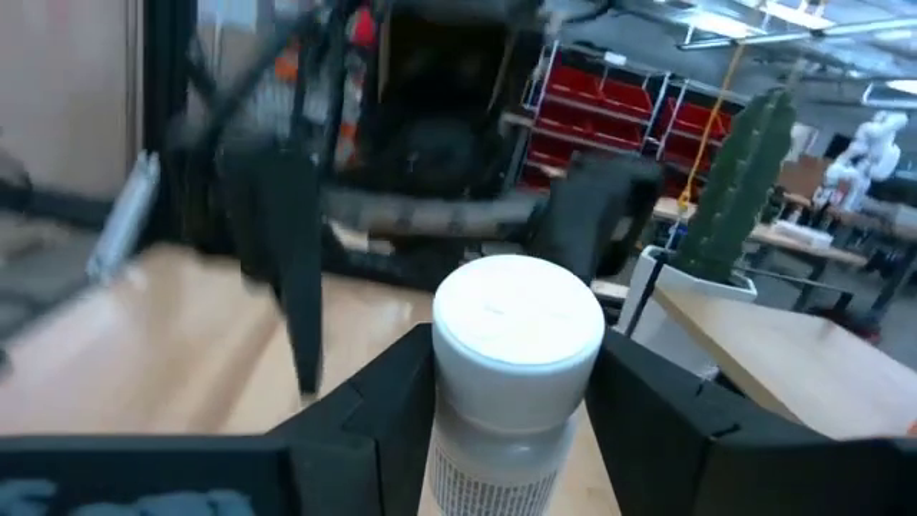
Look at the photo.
Right now, the white ribbed cap is 2.1 centimetres from the gripper tips.
